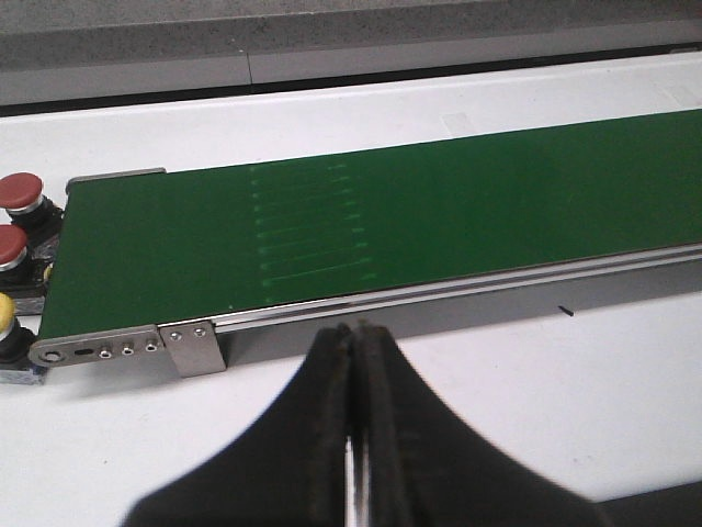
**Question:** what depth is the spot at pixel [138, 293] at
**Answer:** roughly 37 cm

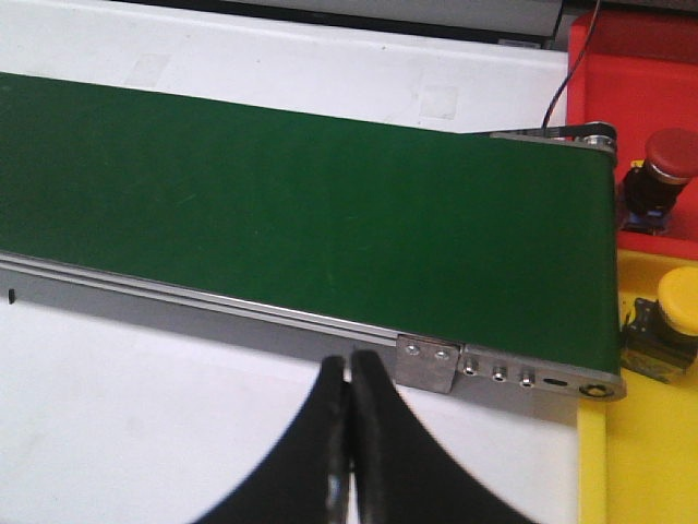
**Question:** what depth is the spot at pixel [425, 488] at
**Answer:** roughly 7 cm

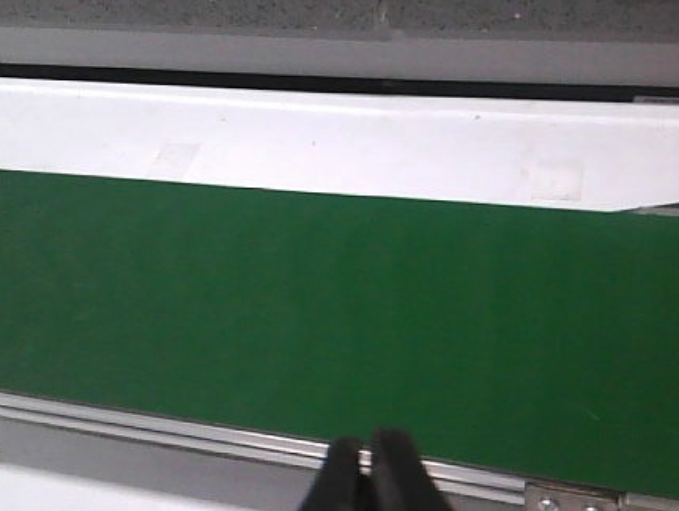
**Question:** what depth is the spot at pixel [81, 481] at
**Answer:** roughly 40 cm

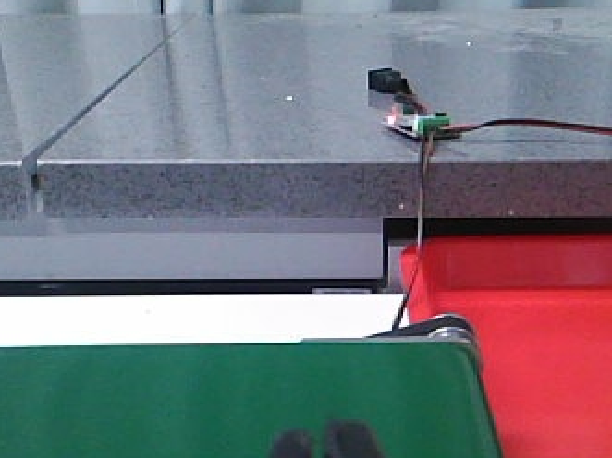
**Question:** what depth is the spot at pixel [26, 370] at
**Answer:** roughly 38 cm

